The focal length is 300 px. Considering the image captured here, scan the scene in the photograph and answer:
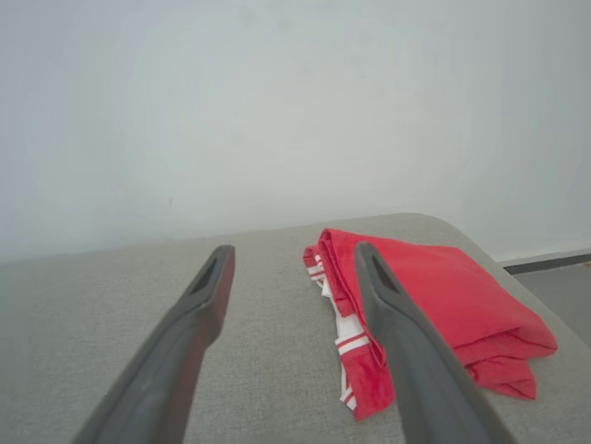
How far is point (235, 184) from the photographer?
59.7 cm

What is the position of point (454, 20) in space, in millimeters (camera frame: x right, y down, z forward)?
(269, -343, 521)

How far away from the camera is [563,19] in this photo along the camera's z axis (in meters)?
0.542

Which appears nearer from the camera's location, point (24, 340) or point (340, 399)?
point (340, 399)

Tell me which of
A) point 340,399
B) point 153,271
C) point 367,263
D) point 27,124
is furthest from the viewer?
point 27,124

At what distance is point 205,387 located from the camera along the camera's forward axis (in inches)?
9.72

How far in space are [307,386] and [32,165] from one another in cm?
60.0

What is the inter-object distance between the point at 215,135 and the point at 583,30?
28.47 inches

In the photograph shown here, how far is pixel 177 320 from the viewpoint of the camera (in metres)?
0.075

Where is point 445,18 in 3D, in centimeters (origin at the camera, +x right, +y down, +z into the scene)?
(25.3, -34.4, 51.9)

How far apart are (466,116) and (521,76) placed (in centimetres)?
12.6

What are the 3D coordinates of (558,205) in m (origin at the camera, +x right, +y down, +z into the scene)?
(0.667, -0.044, 0.736)

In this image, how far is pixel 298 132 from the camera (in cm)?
57.0

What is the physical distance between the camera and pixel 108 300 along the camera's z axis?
344 mm

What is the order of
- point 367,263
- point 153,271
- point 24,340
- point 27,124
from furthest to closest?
point 27,124 > point 153,271 > point 24,340 > point 367,263

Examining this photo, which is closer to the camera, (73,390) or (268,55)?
(73,390)

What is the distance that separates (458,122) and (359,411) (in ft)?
1.921

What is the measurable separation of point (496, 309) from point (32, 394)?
16.05 inches

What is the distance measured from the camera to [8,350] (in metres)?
0.285

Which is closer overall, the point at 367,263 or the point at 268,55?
the point at 367,263

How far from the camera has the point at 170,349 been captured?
0.066m

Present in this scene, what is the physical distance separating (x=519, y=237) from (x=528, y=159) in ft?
0.710

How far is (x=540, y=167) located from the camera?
67.8cm
